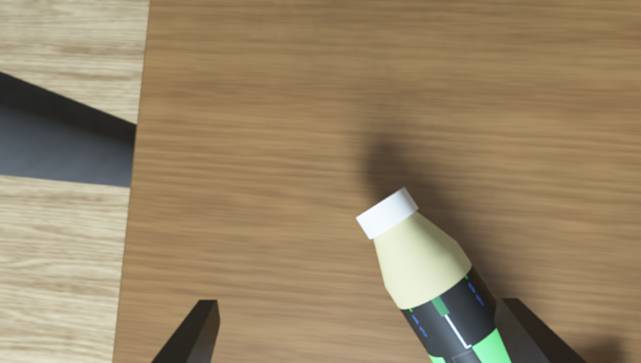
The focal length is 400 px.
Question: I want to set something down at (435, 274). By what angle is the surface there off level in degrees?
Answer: 5°

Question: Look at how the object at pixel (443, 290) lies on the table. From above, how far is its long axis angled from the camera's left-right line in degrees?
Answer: 57°

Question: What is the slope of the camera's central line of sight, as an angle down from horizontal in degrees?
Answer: 83°

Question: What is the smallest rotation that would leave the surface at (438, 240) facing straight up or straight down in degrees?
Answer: 47°

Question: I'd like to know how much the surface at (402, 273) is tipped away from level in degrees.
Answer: 37°

